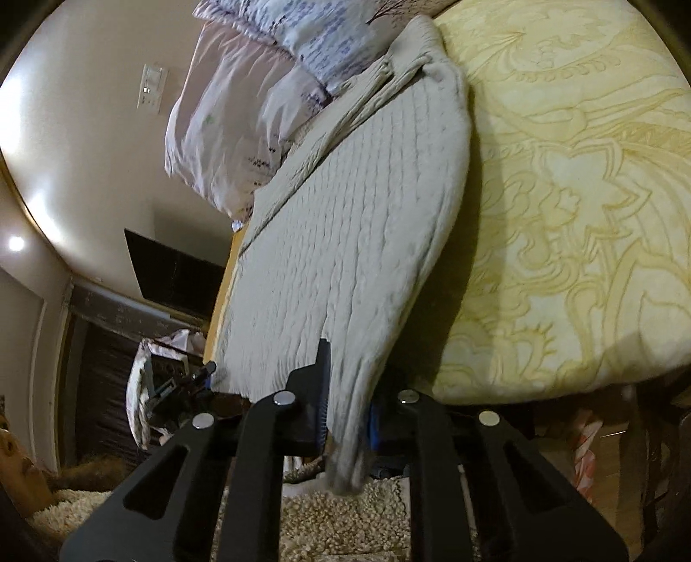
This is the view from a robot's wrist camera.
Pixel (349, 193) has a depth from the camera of 21.6 cm.
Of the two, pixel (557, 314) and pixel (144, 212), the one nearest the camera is pixel (557, 314).
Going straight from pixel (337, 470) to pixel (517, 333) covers 8.6 cm.
